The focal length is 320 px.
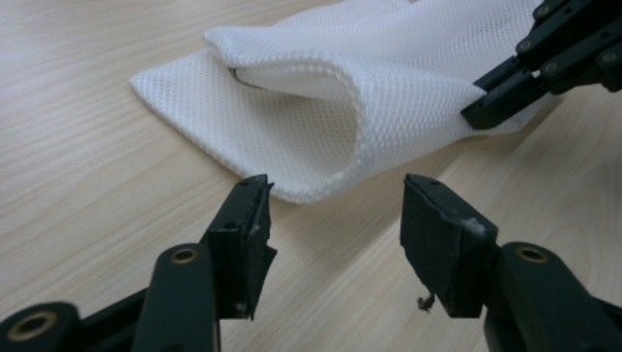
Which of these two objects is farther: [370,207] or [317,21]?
[317,21]

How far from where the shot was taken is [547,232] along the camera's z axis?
0.189 m

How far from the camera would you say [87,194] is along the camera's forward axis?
15.8cm

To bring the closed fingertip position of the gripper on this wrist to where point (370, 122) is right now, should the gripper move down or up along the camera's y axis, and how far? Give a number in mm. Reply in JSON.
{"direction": "up", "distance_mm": 32}

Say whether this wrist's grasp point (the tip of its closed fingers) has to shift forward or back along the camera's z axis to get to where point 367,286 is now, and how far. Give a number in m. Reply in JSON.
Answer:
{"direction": "forward", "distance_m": 0.039}

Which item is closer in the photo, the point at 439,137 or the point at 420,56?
the point at 439,137

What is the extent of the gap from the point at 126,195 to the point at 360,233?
0.121 m

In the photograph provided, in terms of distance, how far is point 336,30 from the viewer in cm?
26.4

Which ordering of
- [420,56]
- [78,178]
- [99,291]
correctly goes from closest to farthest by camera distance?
[99,291] → [78,178] → [420,56]

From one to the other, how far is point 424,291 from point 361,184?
0.220 feet

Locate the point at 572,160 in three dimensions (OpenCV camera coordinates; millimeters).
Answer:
(193, -12, 233)

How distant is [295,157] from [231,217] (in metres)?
0.118

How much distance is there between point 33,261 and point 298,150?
0.136 meters

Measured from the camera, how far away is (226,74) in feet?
0.735

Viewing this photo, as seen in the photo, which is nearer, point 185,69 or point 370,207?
point 370,207

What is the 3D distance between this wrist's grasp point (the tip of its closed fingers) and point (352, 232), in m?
0.061

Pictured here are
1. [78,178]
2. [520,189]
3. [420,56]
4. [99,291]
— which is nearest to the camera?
[99,291]

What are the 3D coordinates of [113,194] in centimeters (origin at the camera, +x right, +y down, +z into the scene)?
(-10.0, 0.9, 16.0)

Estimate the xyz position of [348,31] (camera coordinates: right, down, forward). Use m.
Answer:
(0.031, -0.121, 0.265)

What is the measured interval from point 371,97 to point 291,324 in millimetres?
107

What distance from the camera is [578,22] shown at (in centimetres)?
17.2

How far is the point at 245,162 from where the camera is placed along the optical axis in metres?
0.182

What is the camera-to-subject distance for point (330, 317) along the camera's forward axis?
0.141m

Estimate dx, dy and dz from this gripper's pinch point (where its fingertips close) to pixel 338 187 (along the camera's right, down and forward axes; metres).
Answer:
(0.004, -0.002, 0.044)

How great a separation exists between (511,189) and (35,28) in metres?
0.349

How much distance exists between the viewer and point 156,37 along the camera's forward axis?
0.810 ft

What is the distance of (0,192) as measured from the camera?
0.151 meters
